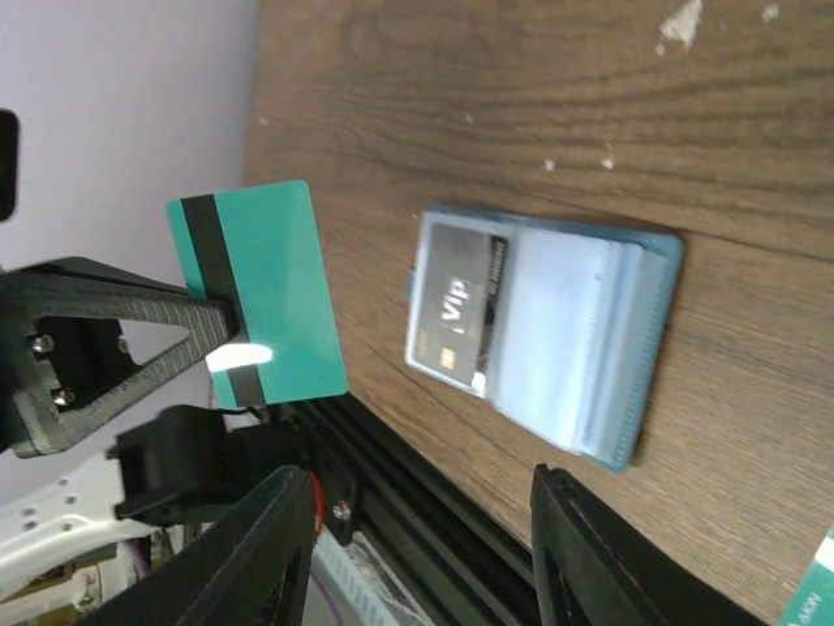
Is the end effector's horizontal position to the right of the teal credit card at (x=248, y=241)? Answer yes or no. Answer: yes
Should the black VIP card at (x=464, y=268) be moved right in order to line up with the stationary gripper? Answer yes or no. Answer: no
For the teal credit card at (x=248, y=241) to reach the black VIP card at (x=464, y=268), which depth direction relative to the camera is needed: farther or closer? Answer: farther
